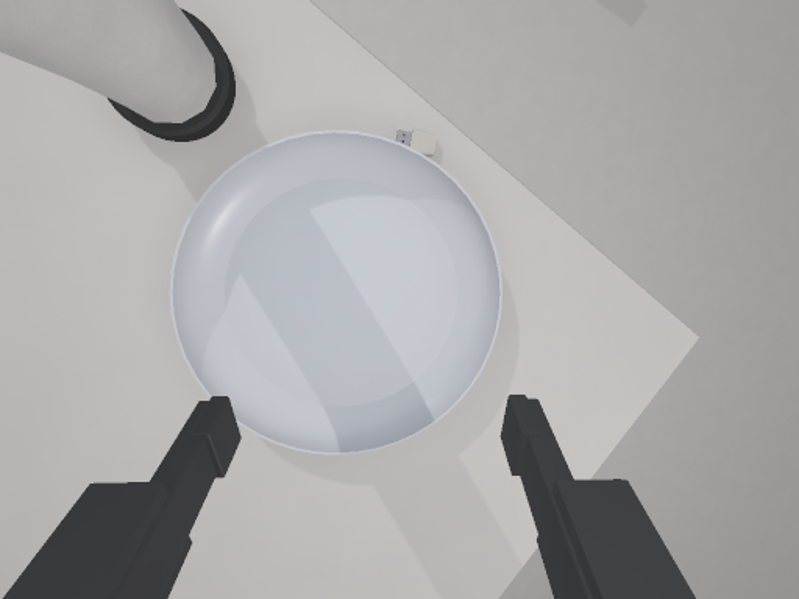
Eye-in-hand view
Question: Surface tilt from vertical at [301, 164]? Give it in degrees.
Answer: 57 deg

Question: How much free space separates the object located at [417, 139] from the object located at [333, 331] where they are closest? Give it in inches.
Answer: 0.6 inches

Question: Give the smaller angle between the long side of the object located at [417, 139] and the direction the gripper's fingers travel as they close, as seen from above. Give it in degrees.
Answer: 10 deg

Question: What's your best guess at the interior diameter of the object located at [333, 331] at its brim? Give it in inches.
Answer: 10.2 inches

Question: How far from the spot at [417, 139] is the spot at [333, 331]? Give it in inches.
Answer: 7.0 inches

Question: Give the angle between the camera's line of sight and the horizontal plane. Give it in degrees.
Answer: 78 deg

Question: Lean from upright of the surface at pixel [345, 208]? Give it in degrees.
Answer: 90 deg

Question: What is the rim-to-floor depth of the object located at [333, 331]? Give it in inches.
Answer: 1.1 inches

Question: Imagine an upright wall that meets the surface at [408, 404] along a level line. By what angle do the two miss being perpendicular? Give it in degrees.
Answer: 32 deg

